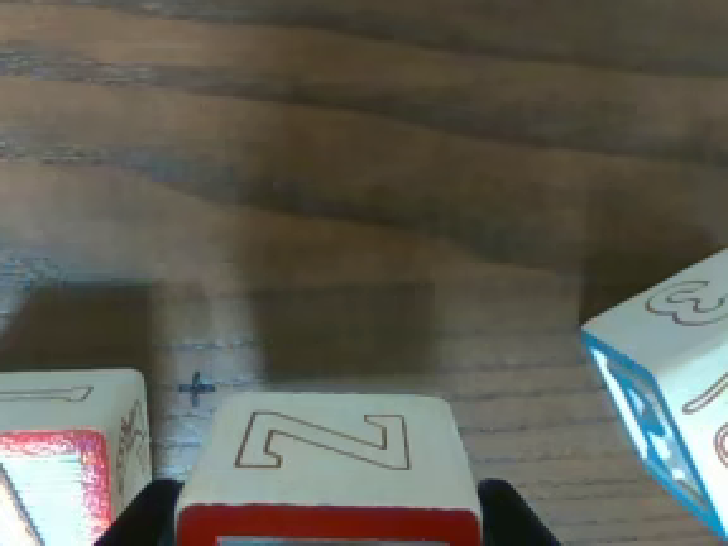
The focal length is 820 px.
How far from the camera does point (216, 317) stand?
136 millimetres

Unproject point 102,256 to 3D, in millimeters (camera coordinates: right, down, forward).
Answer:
(-43, -3, 132)

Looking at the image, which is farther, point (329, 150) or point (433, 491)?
point (329, 150)

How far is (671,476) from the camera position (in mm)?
132

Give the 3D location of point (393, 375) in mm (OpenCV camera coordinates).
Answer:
(5, 17, 140)

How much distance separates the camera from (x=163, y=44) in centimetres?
12.8

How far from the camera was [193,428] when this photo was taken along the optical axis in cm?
13.8

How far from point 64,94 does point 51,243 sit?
0.024 metres

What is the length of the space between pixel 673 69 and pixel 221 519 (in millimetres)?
104

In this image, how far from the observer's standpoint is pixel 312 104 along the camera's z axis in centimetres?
13.2

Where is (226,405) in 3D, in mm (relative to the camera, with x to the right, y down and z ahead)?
(-17, 16, 102)

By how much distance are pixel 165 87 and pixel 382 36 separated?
3.6 cm

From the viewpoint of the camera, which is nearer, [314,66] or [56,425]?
[56,425]

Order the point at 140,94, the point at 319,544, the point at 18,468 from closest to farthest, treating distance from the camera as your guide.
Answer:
the point at 319,544, the point at 18,468, the point at 140,94

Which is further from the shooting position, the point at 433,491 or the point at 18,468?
the point at 18,468

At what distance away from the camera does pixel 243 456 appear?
8.9cm

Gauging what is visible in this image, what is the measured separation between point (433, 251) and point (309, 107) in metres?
0.031

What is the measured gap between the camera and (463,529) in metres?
0.080

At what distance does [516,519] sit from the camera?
0.084 meters

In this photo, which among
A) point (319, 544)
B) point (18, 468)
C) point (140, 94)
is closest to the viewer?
point (319, 544)

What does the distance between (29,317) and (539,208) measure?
86 mm

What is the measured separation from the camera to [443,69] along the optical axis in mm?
133
